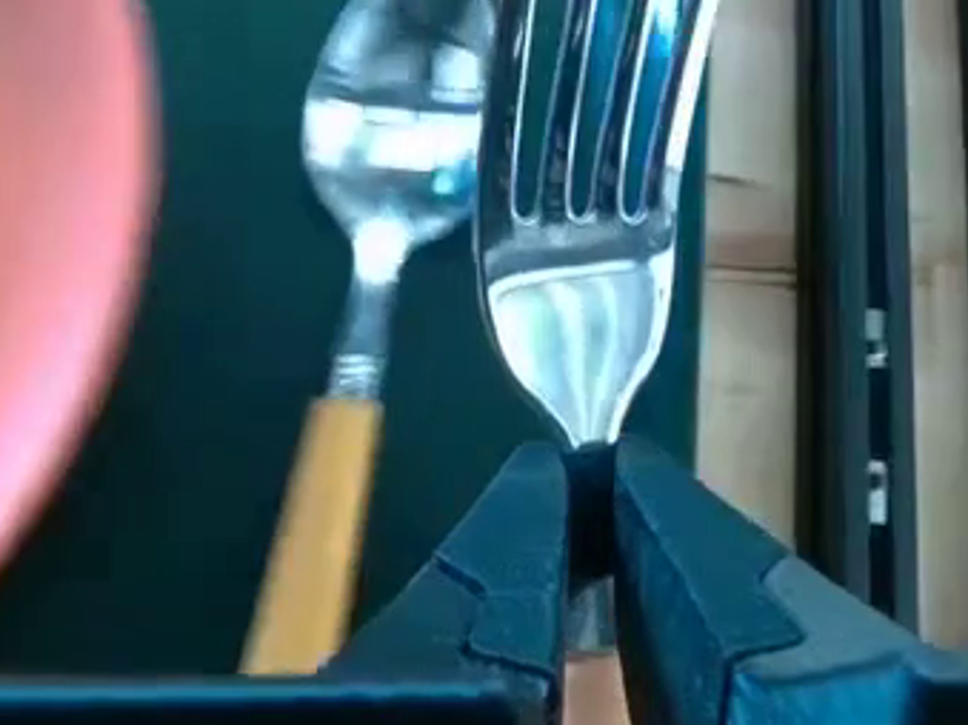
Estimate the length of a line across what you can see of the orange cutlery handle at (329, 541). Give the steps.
Physical size: about 1.6 cm
Opposite edges: (277, 528), (358, 549)
Apparent size = sqrt((358 - 277)^2 + (549 - 528)^2) = 84 px
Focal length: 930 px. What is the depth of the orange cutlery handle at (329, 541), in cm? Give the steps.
Depth = focal length * physical size / apparent size = 930 * 1.6 / 84 = 17.7 cm
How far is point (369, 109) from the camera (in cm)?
20.8
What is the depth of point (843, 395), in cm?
20.9
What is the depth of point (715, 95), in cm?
22.0
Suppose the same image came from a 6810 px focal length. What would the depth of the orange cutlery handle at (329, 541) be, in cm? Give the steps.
Depth = focal length * physical size / apparent size = 6810 * 1.6 / 84 = 129.7 cm
